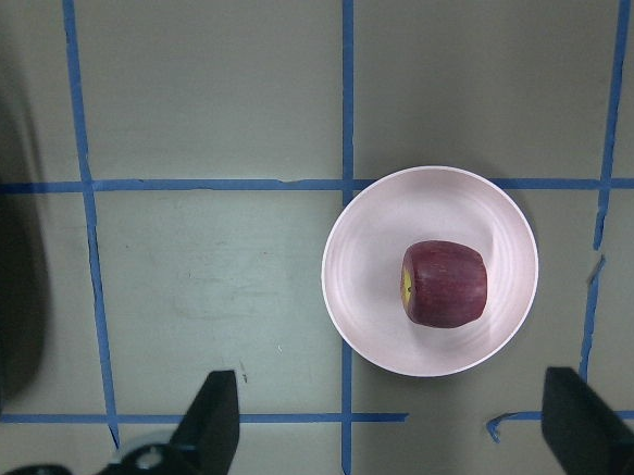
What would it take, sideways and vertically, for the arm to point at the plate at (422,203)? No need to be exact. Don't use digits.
five centimetres to the right, then two centimetres up

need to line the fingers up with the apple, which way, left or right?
right

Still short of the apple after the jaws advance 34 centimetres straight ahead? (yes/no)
no

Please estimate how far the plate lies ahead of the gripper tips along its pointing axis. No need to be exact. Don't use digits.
thirty-two centimetres

